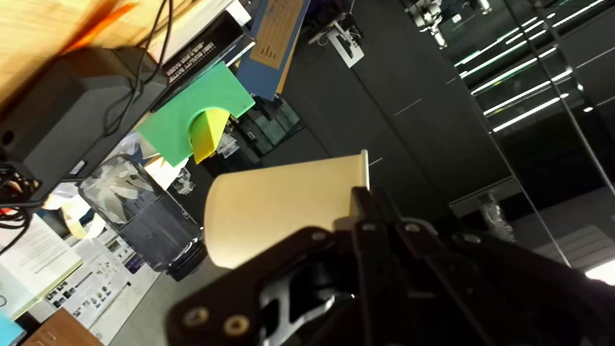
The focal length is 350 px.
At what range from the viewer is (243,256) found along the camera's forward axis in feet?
0.586

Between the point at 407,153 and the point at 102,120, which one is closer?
the point at 102,120

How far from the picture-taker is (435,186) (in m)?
5.531

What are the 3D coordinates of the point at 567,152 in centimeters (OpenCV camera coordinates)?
(355.5, -28.6, 483.8)

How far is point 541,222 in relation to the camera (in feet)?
16.266

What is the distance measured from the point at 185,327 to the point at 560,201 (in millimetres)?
6225

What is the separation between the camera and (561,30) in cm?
431.7

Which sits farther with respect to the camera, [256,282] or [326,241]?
[326,241]

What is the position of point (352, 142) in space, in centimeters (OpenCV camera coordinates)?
(70.1, -48.9, 556.0)

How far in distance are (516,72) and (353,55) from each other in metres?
2.171

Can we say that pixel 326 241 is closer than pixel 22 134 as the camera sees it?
Yes

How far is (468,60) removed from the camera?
473.8cm

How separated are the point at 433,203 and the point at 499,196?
3.094 feet

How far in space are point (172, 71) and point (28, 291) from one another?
1.212 ft

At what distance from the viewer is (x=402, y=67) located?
5012mm

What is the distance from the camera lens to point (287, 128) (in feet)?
18.722

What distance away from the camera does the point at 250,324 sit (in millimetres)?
84

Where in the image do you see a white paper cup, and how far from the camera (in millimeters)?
(283, 206), 172 millimeters
